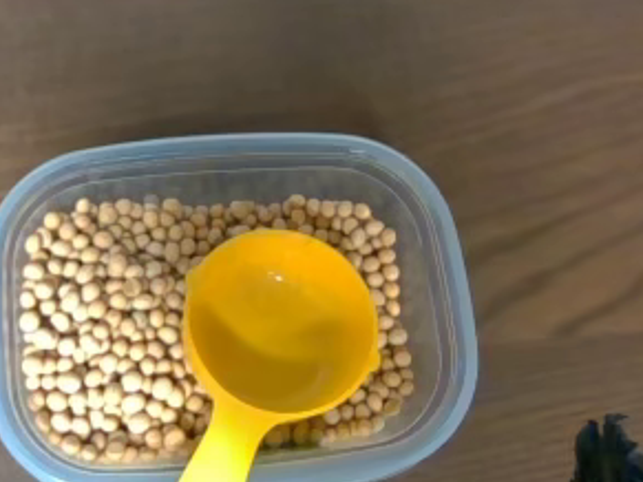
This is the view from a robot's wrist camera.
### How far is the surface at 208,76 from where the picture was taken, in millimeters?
337 millimeters

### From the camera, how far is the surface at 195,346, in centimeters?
22.7 centimeters

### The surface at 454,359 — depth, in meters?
0.249 meters

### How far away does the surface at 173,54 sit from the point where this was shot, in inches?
13.2 inches

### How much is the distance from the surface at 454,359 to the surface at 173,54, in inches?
7.5 inches

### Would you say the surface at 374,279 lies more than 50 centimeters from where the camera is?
no

